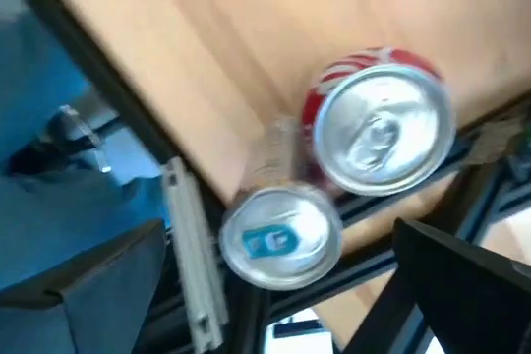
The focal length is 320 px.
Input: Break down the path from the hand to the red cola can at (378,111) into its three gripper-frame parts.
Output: Right 1.5 inches, up 1.4 inches, forward 1.3 inches.
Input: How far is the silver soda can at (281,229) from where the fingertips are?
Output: 1.2 inches.
